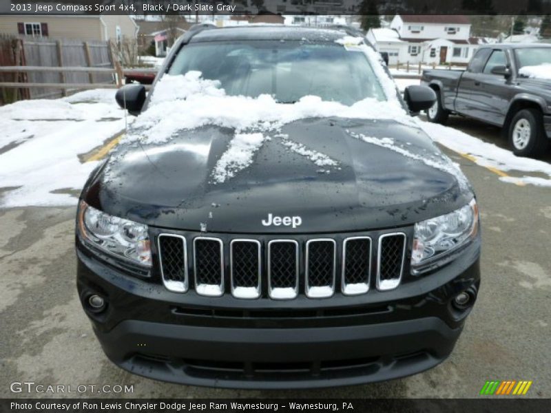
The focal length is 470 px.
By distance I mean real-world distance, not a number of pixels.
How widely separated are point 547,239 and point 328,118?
284 cm

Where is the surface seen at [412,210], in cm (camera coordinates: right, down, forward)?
(58, 2, 198)

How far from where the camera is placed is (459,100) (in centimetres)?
966

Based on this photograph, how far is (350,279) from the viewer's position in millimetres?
1922

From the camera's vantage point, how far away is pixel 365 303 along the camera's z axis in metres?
1.89

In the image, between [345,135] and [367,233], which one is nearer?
[367,233]

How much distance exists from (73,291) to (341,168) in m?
2.34

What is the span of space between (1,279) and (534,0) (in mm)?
26928

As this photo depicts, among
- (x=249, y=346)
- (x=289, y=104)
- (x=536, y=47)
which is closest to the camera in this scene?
(x=249, y=346)

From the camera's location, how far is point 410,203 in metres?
2.00

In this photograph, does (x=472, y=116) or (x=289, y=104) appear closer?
(x=289, y=104)

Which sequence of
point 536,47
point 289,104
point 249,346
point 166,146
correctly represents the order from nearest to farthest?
point 249,346
point 166,146
point 289,104
point 536,47

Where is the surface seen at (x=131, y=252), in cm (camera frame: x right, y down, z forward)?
(-61, 19, 199)

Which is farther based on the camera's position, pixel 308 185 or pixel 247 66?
pixel 247 66

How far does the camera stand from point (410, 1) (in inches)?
555

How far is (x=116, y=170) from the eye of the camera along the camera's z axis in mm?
2273

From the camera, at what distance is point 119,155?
2465 mm

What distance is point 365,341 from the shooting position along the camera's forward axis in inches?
74.9

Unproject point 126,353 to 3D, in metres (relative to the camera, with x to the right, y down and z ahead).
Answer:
(-0.64, 0.63, 2.02)

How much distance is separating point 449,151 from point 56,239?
21.1 ft

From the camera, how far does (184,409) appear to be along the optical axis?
7.81 ft

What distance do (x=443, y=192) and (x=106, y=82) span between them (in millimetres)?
21789

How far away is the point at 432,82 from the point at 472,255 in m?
9.63
